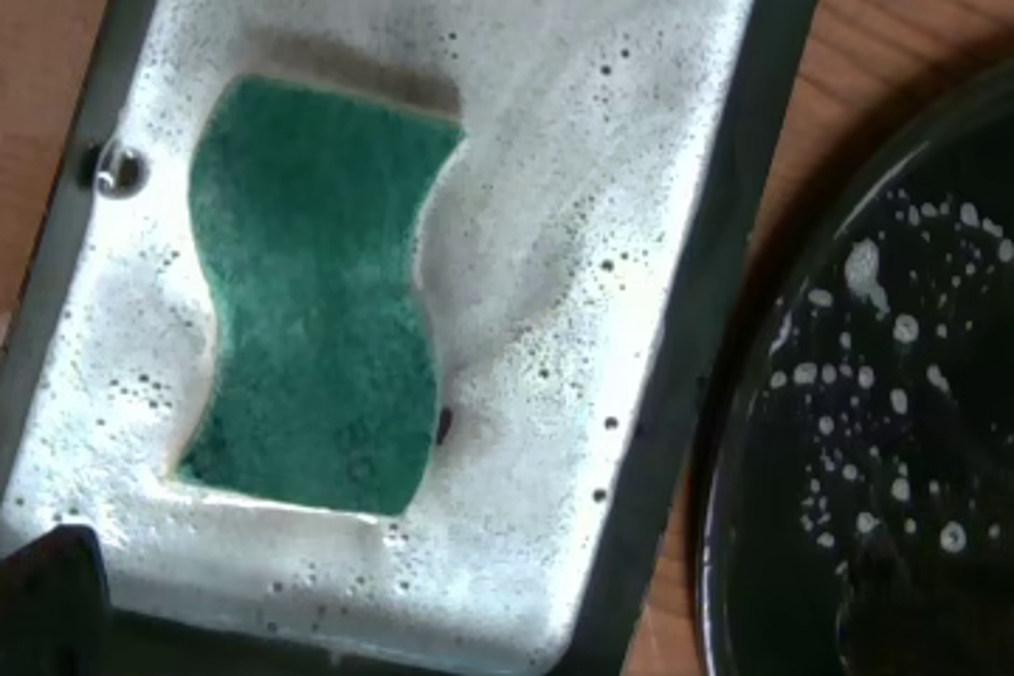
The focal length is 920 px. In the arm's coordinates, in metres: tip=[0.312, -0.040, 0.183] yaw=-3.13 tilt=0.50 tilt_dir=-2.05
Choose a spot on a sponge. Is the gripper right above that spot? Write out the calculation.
Sponge: pixel (319, 297)
Spot straight below the gripper: (324, 367)
Error right in the picture ≈ -0.002 m
Error up in the picture ≈ 0.019 m
Picture right, in the arm's axes = (cos(yaw), sin(yaw)) = (cos(-3.13), sin(-3.13)) = (-1.000, -0.012)
Picture up, in the arm's axes = (-sin(yaw), cos(yaw)) = (0.012, -1.000)
Move = error right × picture right + error up × picture up = -0.002 × (-1.000, -0.012) + 0.019 × (0.012, -1.000) = (0.002, -0.019) m
Goal = tip + move = (0.312, -0.040) + (0.002, -0.019) = (0.314, -0.059) m
Distance to move = √(0.002² + (-0.019)²) = 0.019 m
Lined up (within 0.02 m)? 0.019 < 0.02, so yes
